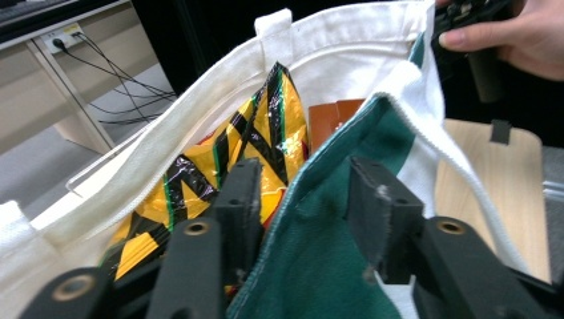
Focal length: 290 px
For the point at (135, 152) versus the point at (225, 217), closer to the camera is the point at (225, 217).
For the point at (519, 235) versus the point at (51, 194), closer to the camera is the point at (519, 235).
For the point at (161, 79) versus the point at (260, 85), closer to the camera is the point at (260, 85).
